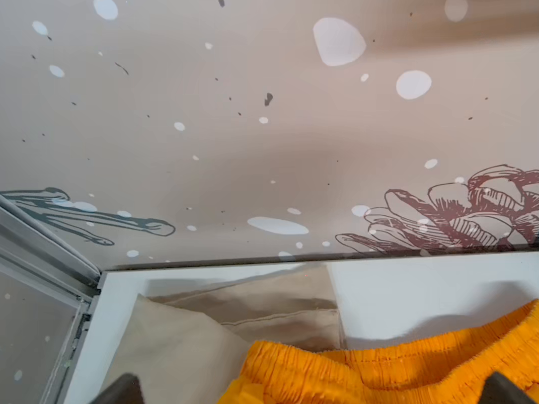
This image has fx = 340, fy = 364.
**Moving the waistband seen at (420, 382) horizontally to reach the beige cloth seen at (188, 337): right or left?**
left

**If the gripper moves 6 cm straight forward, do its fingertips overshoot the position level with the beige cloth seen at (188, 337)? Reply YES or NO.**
NO

